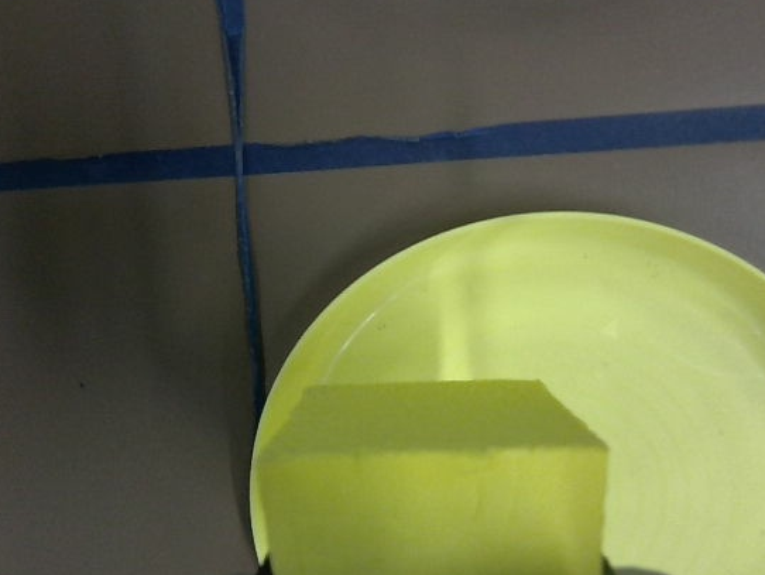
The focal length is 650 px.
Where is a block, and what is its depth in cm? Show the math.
Position in the image: (435, 509)
Edges: (263, 508), (601, 508)
Size in pixels = 601 - 263 = 338 px
Actual size ≈ 5.6 cm
Depth = focal length · actual size / size in pixels = 650 · 5.6 / 338 = 10.8 cm
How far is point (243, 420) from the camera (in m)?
0.228
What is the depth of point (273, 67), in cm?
20.6
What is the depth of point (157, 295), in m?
0.225
